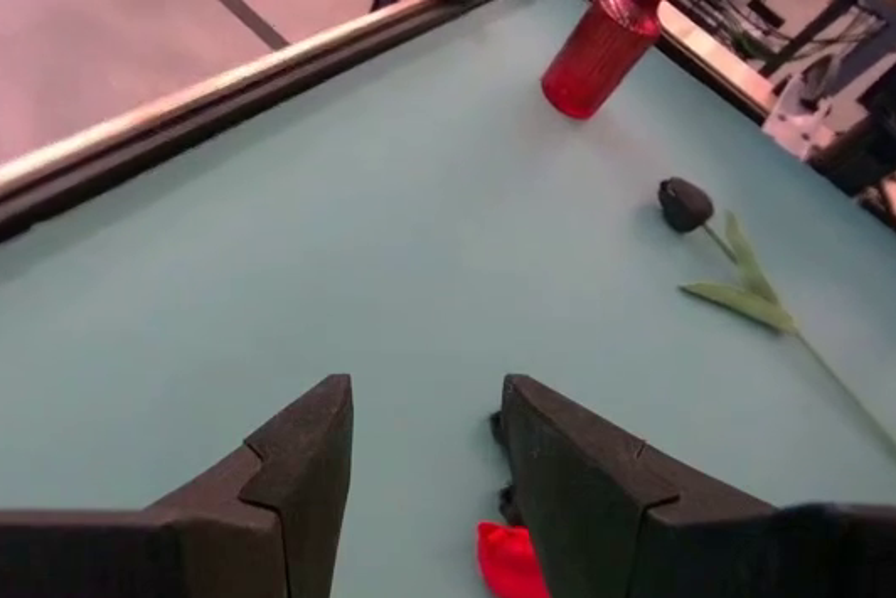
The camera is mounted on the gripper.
> Exceeds 2.8 cm in width: the dark tulip at x=686, y=201? Write 1 for yes and 0 for no.
1
> distance the red vase at x=618, y=31 and the dark tulip at x=686, y=201
A rough figure will do.
14 cm
> What's the distance to the dark tulip at x=686, y=201 from the camera position? A rough figure will do.
43 cm
